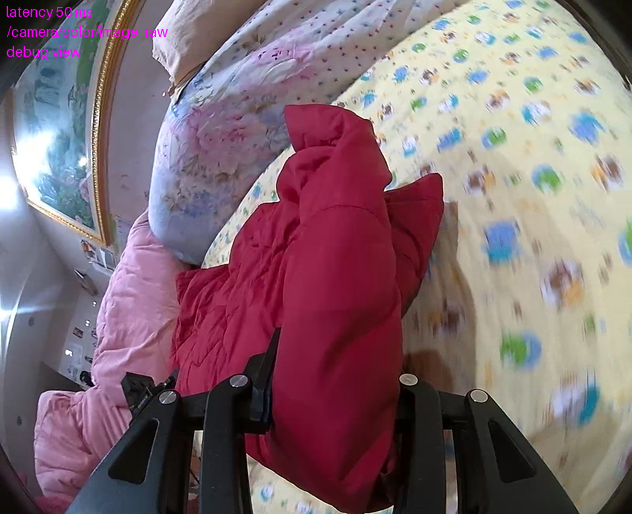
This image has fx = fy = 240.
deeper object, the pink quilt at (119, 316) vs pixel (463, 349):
pink quilt at (119, 316)
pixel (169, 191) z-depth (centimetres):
59.3
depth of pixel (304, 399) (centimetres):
6.8
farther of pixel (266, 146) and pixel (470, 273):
pixel (266, 146)
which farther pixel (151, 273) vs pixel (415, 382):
pixel (151, 273)
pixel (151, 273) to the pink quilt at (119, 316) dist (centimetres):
20.3
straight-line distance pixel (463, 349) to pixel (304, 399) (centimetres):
11.8
